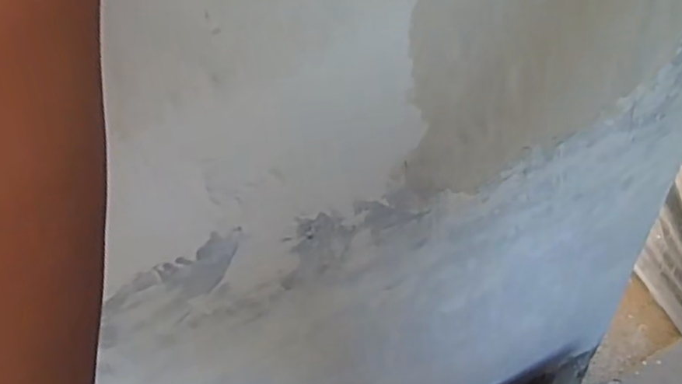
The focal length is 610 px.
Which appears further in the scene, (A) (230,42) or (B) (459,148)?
(B) (459,148)

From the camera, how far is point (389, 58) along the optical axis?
0.45 meters

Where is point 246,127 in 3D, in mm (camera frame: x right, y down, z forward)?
(-60, -43, 443)

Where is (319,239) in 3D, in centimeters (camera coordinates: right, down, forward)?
(-1.7, 4.3, 55.7)

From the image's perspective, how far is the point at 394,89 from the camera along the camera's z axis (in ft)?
1.54

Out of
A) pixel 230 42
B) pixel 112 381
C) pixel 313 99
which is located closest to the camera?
pixel 230 42

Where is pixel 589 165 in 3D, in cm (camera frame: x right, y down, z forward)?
(27.6, -3.2, 65.2)

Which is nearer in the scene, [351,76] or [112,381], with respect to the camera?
[351,76]

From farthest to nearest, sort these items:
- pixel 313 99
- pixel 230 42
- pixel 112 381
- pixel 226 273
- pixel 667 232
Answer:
pixel 667 232 → pixel 112 381 → pixel 226 273 → pixel 313 99 → pixel 230 42

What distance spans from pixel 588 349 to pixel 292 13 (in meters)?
1.00

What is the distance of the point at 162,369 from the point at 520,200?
0.39 meters

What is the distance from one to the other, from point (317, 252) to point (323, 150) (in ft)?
0.40

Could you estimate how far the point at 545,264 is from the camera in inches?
30.59

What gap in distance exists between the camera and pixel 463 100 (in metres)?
0.50

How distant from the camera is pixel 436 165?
547 millimetres

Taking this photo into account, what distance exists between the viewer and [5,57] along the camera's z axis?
0.27 meters

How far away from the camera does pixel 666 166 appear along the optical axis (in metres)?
0.72

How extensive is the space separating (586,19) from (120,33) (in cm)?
34.1

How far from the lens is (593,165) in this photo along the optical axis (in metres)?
0.66

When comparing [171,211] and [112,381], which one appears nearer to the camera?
[171,211]

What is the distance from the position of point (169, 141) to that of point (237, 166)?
0.05 meters

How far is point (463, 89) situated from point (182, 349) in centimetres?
35.0

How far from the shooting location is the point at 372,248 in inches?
23.64
